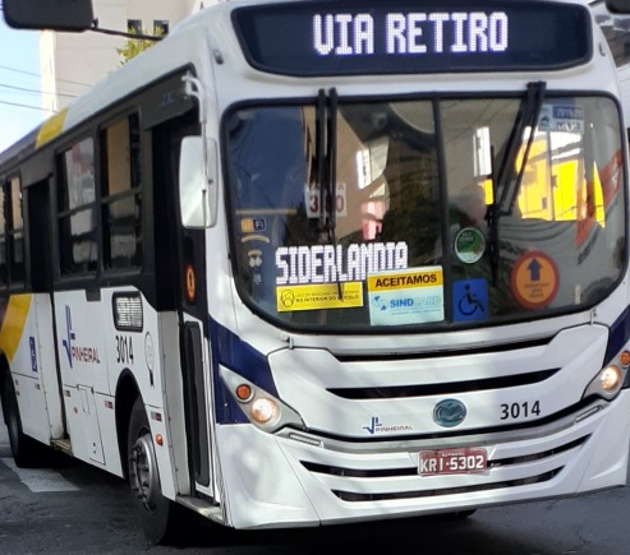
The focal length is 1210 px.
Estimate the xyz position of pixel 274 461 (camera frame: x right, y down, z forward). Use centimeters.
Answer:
(-22, 97, 634)

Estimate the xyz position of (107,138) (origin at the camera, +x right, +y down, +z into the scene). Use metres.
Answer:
(-1.45, -0.98, 8.48)

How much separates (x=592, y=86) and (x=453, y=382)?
1.93 m

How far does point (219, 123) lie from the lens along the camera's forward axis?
21.2ft

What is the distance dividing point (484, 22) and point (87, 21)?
506 centimetres

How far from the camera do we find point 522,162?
6.72 meters

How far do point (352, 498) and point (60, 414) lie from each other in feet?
15.7

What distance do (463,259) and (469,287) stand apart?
16cm

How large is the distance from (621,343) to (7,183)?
23.6ft

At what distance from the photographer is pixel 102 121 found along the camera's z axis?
8.60 meters

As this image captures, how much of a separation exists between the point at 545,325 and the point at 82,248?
3975 mm

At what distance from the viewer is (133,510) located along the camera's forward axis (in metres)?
9.59

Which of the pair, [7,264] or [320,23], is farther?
[7,264]

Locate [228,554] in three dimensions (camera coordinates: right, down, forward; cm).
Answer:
(-56, 179, 775)

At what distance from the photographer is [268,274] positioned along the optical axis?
643 cm

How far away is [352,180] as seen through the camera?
650 cm

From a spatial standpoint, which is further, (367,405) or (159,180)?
(159,180)

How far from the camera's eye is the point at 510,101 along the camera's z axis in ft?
22.3

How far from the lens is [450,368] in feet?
21.3

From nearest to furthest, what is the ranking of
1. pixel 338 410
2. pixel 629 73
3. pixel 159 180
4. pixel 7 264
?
pixel 338 410 → pixel 159 180 → pixel 7 264 → pixel 629 73

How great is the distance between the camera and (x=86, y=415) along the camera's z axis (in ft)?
31.1

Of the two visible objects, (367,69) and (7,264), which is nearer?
(367,69)

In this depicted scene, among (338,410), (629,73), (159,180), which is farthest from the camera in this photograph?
(629,73)
